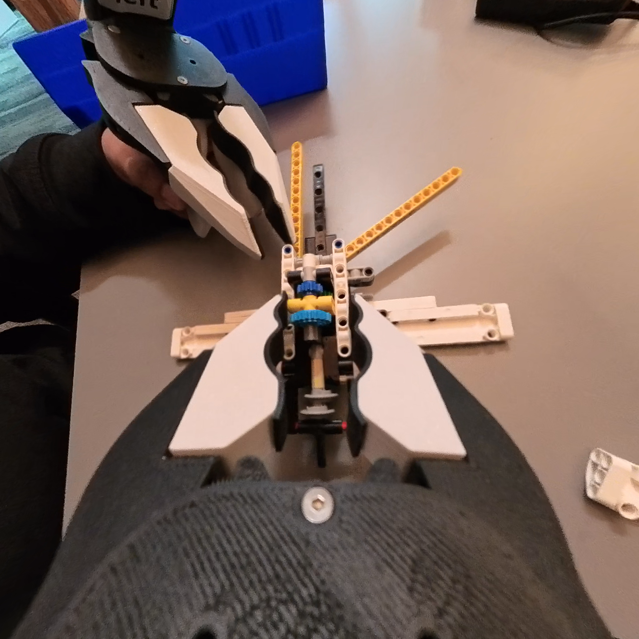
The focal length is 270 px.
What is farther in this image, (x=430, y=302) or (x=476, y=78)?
(x=476, y=78)

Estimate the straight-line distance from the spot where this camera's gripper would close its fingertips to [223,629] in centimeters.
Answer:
13.0

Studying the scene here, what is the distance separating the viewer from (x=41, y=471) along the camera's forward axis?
0.188 m

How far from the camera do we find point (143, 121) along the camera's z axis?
0.144 metres

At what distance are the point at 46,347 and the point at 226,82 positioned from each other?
0.332 metres

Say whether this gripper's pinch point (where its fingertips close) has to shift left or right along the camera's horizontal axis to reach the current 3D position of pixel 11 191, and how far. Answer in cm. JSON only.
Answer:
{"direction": "left", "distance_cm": 25.7}

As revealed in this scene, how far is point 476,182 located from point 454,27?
9.04 inches

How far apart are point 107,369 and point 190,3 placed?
31.1 cm

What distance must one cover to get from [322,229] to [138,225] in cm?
19.4

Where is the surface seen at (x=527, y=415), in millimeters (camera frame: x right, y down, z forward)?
(119, 55, 153)

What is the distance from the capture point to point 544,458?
14.5 centimetres

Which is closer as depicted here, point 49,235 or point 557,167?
point 557,167

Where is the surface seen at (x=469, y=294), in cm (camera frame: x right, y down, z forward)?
(10.4, -1.7, 18.5)

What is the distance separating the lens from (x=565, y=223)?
19.2 centimetres

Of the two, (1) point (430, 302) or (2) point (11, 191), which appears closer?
(1) point (430, 302)

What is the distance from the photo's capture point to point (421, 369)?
0.086 metres

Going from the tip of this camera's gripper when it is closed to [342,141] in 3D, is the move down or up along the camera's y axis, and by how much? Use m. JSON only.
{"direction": "up", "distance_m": 0.161}

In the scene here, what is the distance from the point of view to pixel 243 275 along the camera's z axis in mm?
226

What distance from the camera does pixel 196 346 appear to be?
8.20 inches

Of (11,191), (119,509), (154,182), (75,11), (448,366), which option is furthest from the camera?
(75,11)

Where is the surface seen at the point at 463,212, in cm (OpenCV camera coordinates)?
(11.3, -8.4, 21.0)

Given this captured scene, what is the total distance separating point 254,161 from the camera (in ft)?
0.551

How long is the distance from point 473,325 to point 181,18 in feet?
1.146

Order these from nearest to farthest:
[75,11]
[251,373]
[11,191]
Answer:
[251,373] → [11,191] → [75,11]

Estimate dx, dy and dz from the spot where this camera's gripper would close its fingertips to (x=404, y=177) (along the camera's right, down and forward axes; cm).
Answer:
(7.4, -11.0, 8.1)

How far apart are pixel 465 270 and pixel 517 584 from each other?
0.185 metres

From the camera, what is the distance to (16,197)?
22.6 centimetres
